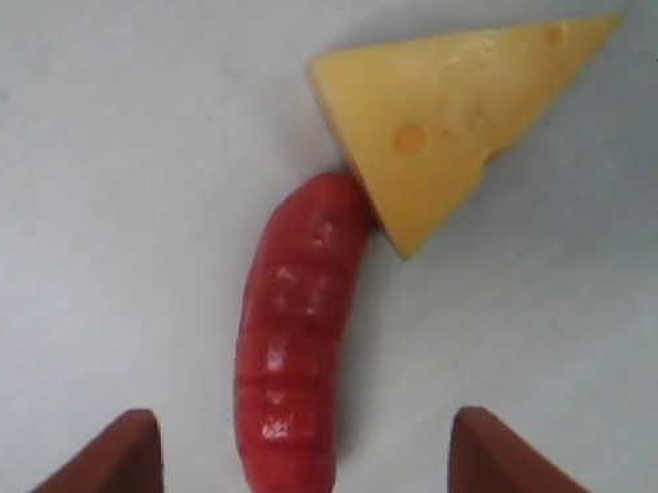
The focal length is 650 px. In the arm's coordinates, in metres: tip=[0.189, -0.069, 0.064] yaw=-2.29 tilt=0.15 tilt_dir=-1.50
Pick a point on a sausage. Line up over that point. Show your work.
Sausage: at (294, 356)
Going straight down, the gripper lands at: (286, 373)
Error right in the image ≈ 0.003 m
Error up in the image ≈ 0.004 m
Image right, in the arm's axes = (cos(yaw), sin(yaw)) = (cos(-2.29), sin(-2.29)) = (-0.659, -0.752)
Image up, in the arm's axes = (-sin(yaw), cos(yaw)) = (0.752, -0.659)
Move = error right * image right + error up * image up = 0.003 * (-0.659, -0.752) + 0.004 * (0.752, -0.659) = (0.001, -0.005) m
Goal = tip + move = (0.189, -0.069) + (0.001, -0.005) = (0.190, -0.074) m
Length of the move = sqrt(0.001^2 + (-0.005)^2) = 0.005 m
Lined up before moving (within 0.02 m)? 0.005 < 0.02, so yes
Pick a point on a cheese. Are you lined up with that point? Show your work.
Cheese: at (445, 119)
Going straight down, the gripper lands at: (286, 373)
Error right in the image ≈ 0.037 m
Error up in the image ≈ 0.061 m
Image right, in the arm's axes = (cos(yaw), sin(yaw)) = (cos(-2.29), sin(-2.29)) = (-0.659, -0.752)
Image up, in the arm's axes = (-sin(yaw), cos(yaw)) = (0.752, -0.659)
Move = error right * image right + error up * image up = 0.037 * (-0.659, -0.752) + 0.061 * (0.752, -0.659) = (0.021, -0.068) m
Goal = tip + move = (0.189, -0.069) + (0.021, -0.068) = (0.210, -0.137) m
Length of the move = sqrt(0.021^2 + (-0.068)^2) = 0.071 m
Lined up (within 0.02 m)? 0.071 >= 0.02, so no
